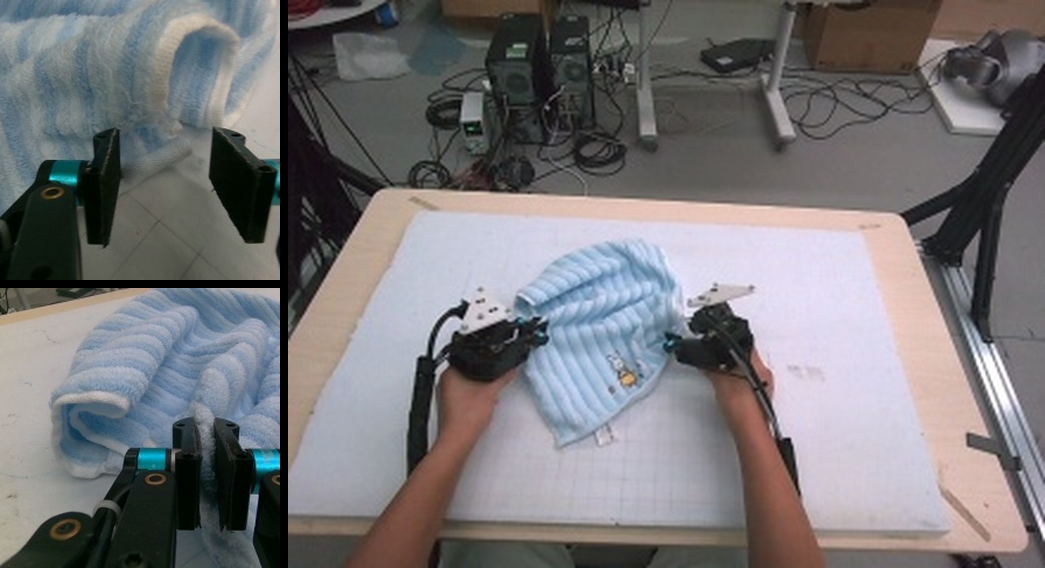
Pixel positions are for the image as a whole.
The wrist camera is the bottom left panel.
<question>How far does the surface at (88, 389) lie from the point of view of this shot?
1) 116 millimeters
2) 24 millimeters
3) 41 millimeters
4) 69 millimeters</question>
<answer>1)</answer>
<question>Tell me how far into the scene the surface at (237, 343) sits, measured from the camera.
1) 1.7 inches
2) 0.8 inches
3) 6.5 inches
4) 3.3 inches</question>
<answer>3)</answer>
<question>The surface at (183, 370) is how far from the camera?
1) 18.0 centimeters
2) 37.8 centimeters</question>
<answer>1)</answer>
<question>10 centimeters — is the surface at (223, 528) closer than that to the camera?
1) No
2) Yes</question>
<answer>2)</answer>
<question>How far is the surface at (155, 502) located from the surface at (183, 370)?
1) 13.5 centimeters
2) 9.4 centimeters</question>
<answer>1)</answer>
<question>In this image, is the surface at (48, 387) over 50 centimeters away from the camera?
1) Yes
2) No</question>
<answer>2)</answer>
